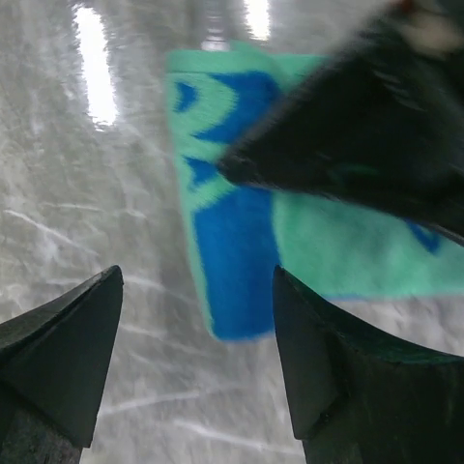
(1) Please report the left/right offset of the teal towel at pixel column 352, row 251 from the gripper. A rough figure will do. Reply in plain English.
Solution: I'd say 8 cm right.
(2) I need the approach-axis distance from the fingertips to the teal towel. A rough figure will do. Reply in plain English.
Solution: 4 cm forward.
